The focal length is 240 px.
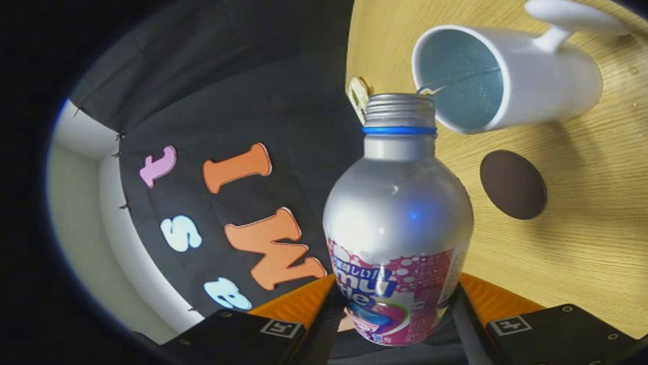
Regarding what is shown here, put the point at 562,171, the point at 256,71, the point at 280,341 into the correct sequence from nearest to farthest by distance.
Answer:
the point at 280,341 < the point at 562,171 < the point at 256,71

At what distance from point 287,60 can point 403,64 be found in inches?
23.28

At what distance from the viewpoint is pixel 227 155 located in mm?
755

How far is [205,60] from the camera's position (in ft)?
2.287

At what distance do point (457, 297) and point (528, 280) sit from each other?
17.7cm

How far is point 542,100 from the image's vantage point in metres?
0.065

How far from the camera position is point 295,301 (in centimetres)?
10.6

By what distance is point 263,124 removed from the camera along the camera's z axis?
0.750m

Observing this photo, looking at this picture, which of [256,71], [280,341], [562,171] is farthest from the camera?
[256,71]

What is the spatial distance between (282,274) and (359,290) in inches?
29.65

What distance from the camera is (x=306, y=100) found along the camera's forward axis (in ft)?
2.436

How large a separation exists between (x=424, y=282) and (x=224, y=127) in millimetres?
815

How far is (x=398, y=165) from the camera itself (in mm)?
86

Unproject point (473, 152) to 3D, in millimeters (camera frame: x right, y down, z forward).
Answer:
(151, -38, 213)

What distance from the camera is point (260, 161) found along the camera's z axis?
0.755 m

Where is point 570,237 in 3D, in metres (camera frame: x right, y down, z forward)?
(0.189, 0.050, 0.110)

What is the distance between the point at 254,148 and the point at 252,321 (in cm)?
72.5

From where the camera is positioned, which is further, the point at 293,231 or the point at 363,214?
the point at 293,231

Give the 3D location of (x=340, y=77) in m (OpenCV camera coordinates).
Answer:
(0.035, -0.397, 0.728)

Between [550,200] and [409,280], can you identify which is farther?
[550,200]

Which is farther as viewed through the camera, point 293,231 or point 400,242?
point 293,231

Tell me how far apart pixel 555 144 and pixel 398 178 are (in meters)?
0.138

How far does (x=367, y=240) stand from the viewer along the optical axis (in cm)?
8.3
